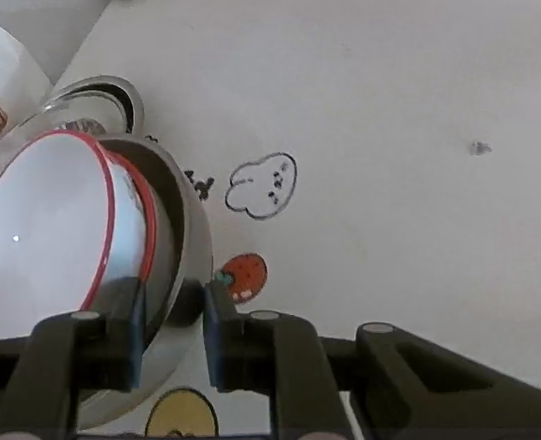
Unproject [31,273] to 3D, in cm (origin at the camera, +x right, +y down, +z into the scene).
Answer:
(-8.1, 2.0, 16.6)

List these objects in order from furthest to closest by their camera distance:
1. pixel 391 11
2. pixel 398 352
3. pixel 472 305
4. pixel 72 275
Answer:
1. pixel 391 11
2. pixel 472 305
3. pixel 72 275
4. pixel 398 352

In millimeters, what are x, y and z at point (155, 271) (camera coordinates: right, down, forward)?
(-33, 15, 149)

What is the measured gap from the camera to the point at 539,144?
213 mm

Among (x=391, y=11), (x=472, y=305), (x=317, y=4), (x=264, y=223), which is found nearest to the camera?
(x=472, y=305)

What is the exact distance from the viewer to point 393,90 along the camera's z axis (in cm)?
26.8

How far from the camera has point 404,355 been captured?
0.089 meters

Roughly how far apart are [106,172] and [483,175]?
0.525ft

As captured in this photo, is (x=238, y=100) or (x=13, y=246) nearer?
(x=13, y=246)

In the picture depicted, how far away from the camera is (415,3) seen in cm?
29.3

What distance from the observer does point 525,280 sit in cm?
18.8

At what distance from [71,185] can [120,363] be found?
9.1 cm

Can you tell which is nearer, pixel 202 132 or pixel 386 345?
pixel 386 345

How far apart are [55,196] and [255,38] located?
0.221m

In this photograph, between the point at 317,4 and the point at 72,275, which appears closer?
the point at 72,275

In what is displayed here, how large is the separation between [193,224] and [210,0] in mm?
304

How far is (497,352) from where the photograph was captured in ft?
0.588

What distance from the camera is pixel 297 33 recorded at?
328 millimetres

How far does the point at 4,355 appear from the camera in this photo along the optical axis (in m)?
0.082

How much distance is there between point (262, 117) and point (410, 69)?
90mm

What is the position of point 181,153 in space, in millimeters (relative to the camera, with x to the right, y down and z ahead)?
(-54, -41, 315)

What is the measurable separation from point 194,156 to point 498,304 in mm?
193

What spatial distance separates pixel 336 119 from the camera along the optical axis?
0.275m
